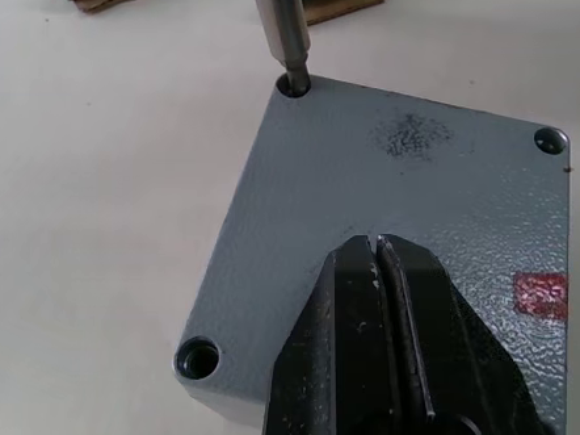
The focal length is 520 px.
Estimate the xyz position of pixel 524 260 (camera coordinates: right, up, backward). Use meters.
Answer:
(0.048, -0.009, -0.102)

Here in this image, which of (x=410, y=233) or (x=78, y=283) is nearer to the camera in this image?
(x=410, y=233)

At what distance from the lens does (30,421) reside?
0.472ft

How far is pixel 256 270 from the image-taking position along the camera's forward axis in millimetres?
105

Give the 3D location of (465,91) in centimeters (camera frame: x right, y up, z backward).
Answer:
(6.7, 4.8, -19.2)

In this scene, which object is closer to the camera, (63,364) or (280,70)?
(63,364)

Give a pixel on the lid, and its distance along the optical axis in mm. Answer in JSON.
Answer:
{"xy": [404, 163], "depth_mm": 111}

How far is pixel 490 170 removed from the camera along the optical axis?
112 mm

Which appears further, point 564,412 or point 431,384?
point 564,412

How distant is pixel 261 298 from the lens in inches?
4.01

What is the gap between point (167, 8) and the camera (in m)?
0.214

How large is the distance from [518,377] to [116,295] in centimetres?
12.5

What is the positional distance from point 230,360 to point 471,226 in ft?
0.179

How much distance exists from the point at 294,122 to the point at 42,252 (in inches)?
3.81

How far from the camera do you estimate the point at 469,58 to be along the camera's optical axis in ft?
0.655

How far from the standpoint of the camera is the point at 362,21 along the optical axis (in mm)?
209

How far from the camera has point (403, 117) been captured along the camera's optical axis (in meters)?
0.117

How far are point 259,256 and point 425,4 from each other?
158 millimetres
